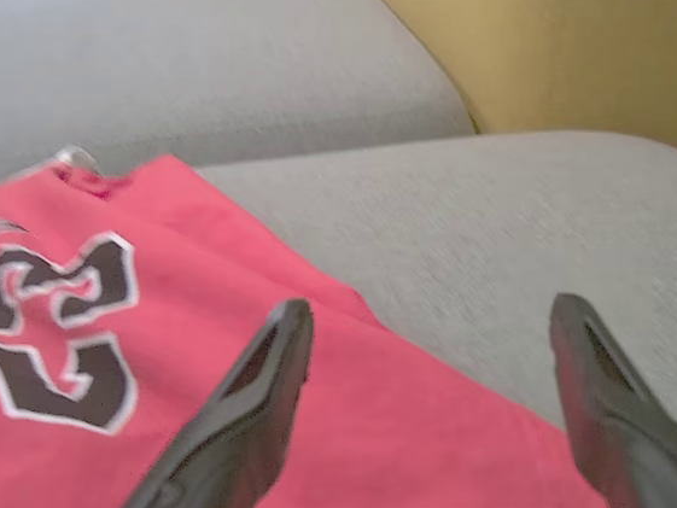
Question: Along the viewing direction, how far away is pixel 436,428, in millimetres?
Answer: The depth is 169mm.

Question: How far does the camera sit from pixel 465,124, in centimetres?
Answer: Pixel 465,124 sits about 56cm away.

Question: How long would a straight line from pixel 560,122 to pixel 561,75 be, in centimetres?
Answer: Roughly 4cm.

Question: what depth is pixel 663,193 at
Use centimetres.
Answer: Pixel 663,193 sits about 32cm away.

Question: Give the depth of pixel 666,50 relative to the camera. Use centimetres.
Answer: Around 46cm.

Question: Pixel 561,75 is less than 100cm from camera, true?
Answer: Yes.

